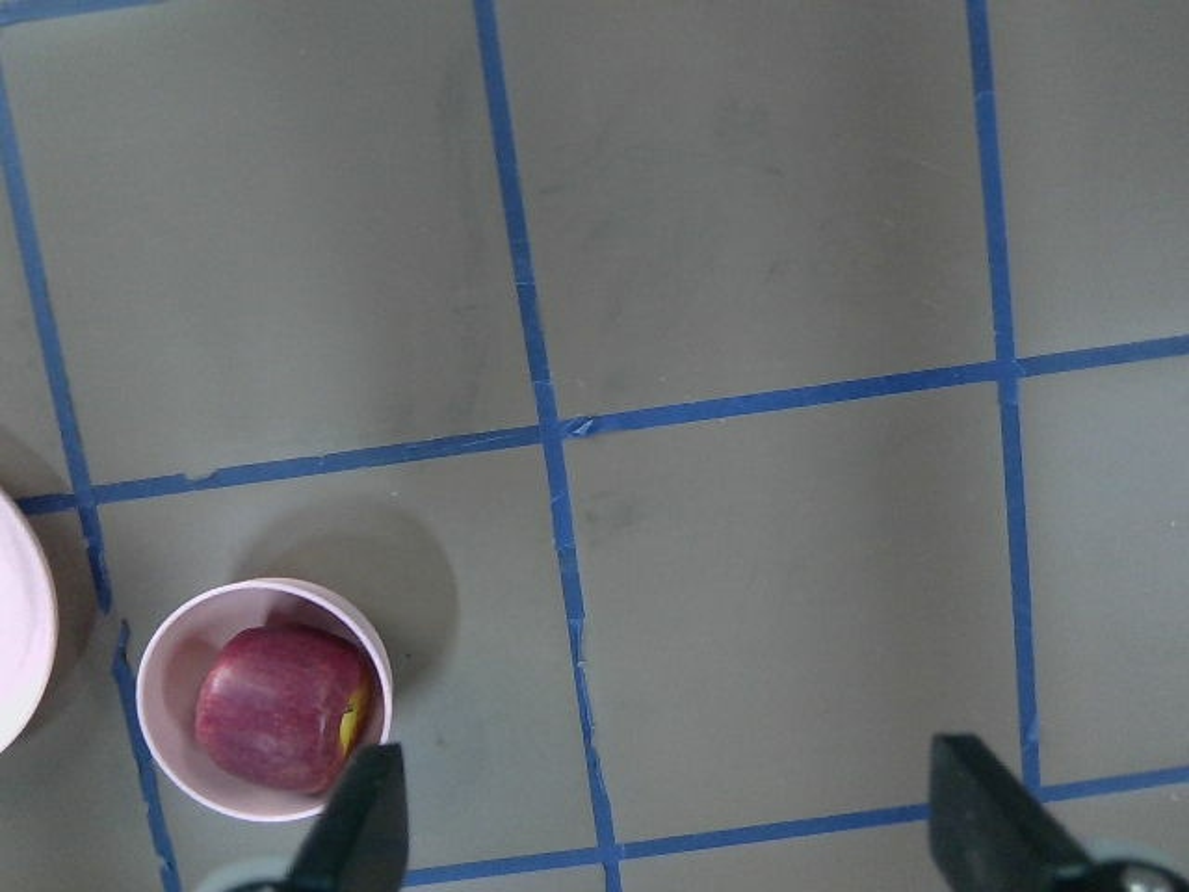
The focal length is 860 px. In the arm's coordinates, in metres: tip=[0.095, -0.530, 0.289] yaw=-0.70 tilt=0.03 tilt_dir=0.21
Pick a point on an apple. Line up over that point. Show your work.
Apple: pixel (275, 705)
Spot straight below the gripper: (617, 514)
Error right in the picture ≈ -0.157 m
Error up in the picture ≈ -0.072 m
Picture right, in the arm's axes = (cos(yaw), sin(yaw)) = (cos(-0.70), sin(-0.70)) = (0.765, -0.644)
Picture up, in the arm's axes = (-sin(yaw), cos(yaw)) = (0.644, 0.765)
Move = error right · picture right + error up · picture up = -0.157 · (0.765, -0.644) + (-0.072) · (0.644, 0.765) = (-0.166, 0.046) m
Goal = tip + move = (0.095, -0.530) + (-0.166, 0.046) = (-0.071, -0.484) m
Length of the move = √((-0.166)² + 0.046²) = 0.172 m
Lined up to begin with (within 0.02 m)? 0.172 ≥ 0.02, so no
